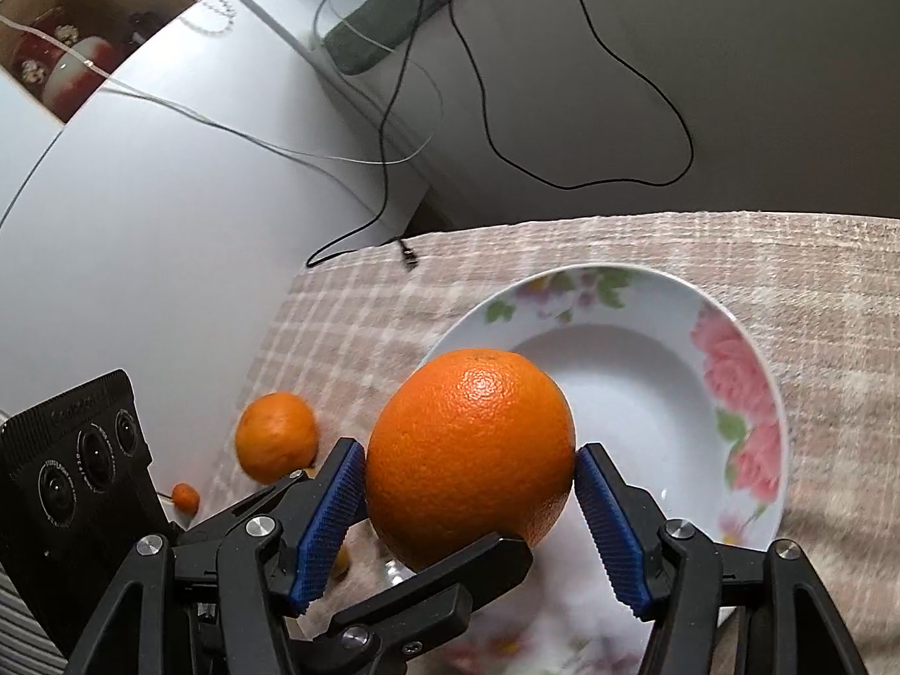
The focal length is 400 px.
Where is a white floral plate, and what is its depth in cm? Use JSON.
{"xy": [660, 376], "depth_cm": 15.0}
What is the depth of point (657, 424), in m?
0.147
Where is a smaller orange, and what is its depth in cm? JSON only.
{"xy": [276, 435], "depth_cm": 25.5}
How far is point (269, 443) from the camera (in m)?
0.252
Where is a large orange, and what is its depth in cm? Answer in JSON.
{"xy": [471, 450], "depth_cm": 9.9}
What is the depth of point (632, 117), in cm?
39.0
